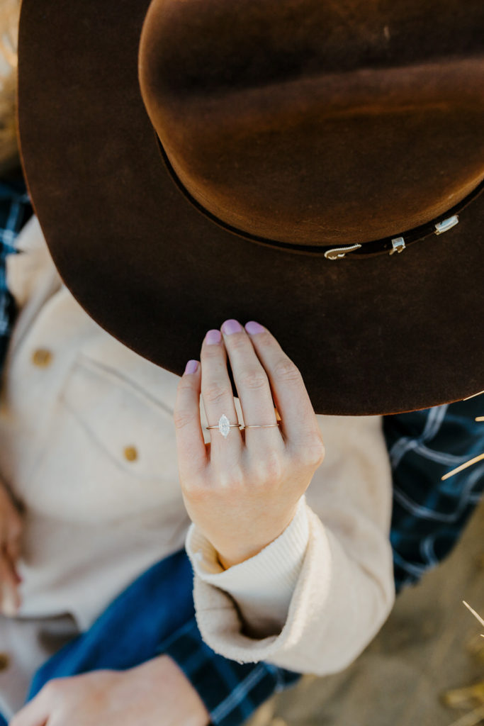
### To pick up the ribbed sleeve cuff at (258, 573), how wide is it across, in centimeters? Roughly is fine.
7

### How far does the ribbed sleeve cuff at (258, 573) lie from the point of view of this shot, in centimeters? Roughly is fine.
56

